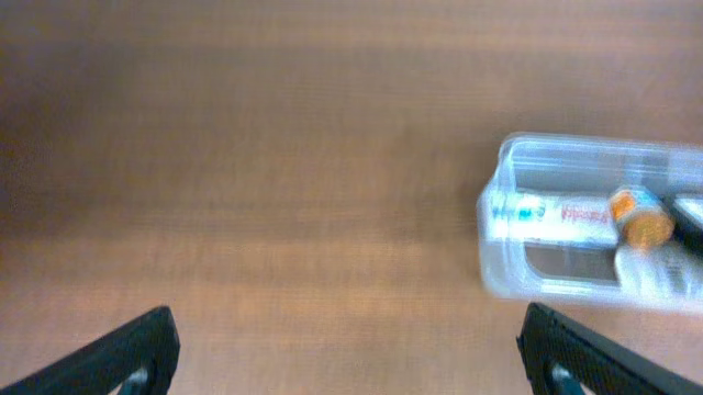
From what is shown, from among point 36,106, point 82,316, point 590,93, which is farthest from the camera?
point 590,93

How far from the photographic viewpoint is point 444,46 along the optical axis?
1.605 feet

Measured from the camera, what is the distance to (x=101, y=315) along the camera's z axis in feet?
1.077

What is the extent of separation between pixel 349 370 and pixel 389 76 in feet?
1.145

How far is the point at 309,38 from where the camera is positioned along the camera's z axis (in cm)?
48.6

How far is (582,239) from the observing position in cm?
34.6

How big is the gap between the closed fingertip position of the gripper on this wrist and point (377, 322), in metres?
0.256

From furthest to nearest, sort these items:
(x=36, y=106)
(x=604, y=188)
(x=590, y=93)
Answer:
(x=590, y=93)
(x=36, y=106)
(x=604, y=188)

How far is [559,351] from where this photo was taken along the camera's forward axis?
0.258 feet

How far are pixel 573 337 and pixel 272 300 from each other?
0.301 metres

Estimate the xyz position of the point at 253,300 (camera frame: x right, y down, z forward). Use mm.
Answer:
(-94, 97, 339)

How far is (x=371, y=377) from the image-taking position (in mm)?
316

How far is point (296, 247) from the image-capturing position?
14.27 inches

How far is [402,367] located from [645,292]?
0.770 ft

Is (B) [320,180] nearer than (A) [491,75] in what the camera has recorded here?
Yes

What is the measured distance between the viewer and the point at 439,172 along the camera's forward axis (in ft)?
1.332

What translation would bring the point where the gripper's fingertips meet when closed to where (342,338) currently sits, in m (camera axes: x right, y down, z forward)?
(-0.008, 0.096, 0.233)

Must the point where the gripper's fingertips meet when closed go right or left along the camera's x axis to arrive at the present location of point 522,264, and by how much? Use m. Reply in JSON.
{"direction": "right", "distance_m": 0.132}

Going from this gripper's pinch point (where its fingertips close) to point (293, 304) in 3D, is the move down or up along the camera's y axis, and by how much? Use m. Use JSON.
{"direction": "down", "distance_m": 0.067}

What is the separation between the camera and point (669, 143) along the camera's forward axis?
435 mm

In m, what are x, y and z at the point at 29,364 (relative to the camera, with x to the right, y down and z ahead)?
(-0.282, 0.146, 0.309)

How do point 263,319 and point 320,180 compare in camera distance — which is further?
point 320,180

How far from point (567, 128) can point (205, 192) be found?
0.435 m

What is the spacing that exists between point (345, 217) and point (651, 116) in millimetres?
417

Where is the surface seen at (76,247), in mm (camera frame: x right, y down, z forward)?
(-276, 49, 354)

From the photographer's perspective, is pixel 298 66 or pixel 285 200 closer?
pixel 285 200

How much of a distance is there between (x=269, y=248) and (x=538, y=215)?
0.269 meters
